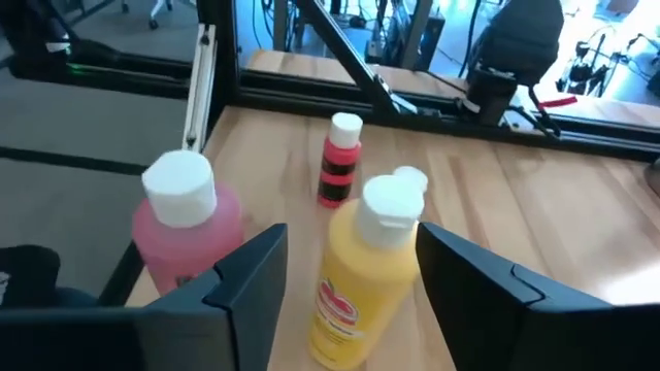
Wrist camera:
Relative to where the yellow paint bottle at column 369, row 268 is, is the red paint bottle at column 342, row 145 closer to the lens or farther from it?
Farther.
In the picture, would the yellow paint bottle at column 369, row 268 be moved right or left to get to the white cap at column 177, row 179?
Left.
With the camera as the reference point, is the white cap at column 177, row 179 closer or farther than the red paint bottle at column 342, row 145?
Closer.
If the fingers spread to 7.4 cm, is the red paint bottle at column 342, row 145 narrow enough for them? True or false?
True.
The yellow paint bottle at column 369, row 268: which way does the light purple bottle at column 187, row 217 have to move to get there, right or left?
Right.
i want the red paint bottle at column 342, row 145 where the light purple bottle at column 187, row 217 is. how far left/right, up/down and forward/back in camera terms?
Left 7.2 cm / down 4.7 cm / back 15.6 cm.
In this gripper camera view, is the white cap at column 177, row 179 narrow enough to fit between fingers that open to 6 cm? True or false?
True.
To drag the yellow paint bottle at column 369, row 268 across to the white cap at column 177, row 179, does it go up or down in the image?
Up.
